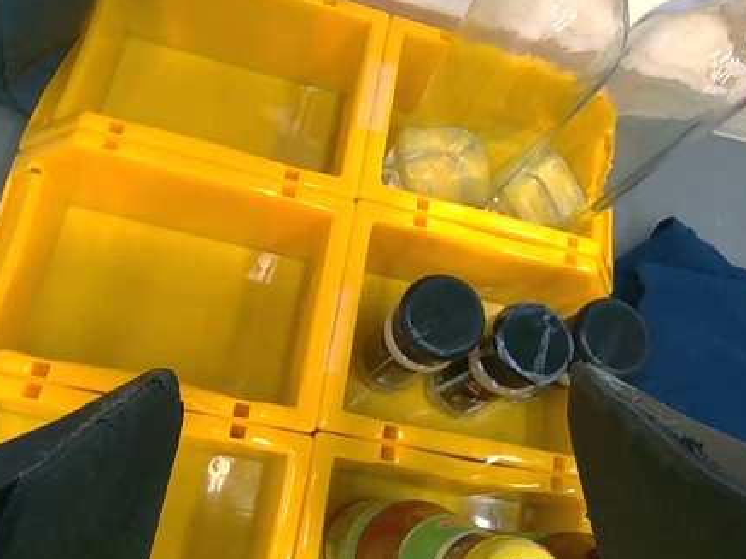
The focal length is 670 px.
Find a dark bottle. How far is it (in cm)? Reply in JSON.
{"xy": [436, 323], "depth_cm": 30.4}
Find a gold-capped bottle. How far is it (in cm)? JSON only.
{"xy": [702, 55], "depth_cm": 26.8}
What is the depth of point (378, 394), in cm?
39.7
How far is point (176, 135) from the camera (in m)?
0.330
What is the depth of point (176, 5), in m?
0.389
